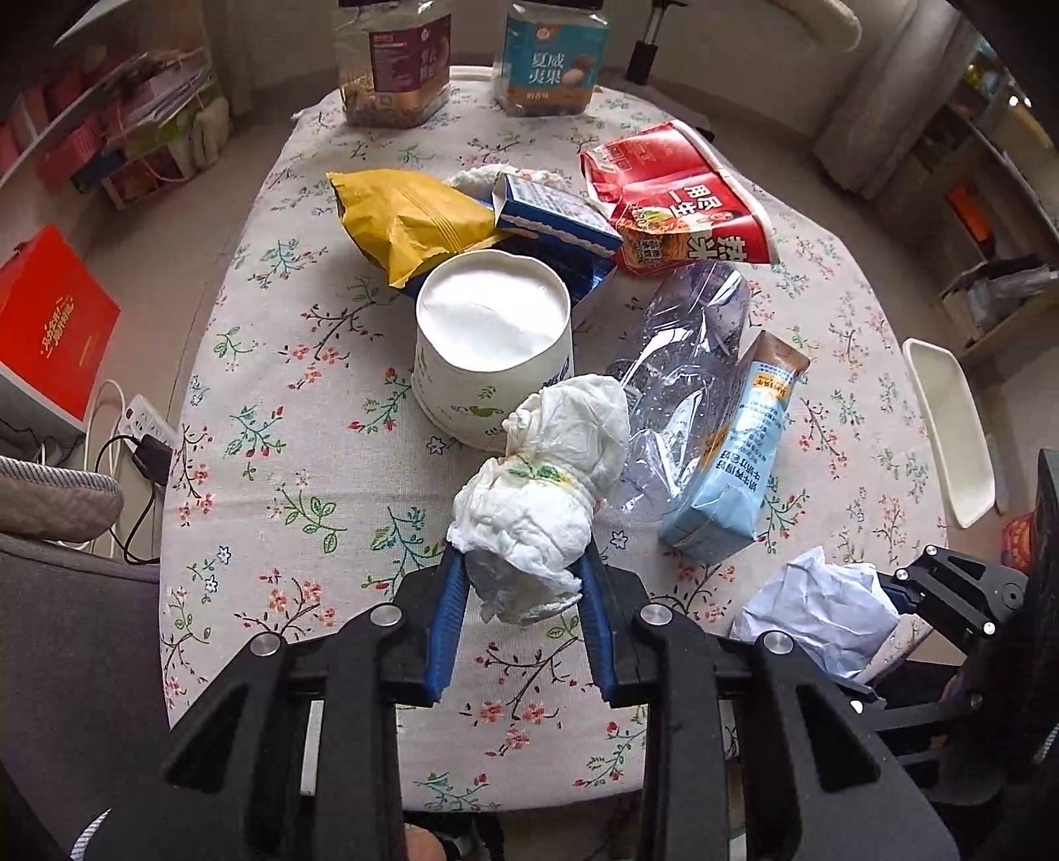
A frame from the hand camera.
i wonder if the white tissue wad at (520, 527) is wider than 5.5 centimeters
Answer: Nope.
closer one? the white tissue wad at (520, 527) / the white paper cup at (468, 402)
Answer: The white tissue wad.
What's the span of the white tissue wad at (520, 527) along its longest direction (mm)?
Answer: 69 millimeters.
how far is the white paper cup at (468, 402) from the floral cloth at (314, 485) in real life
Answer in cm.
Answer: 9.7 centimeters.
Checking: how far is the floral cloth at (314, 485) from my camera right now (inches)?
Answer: 7.2 inches.
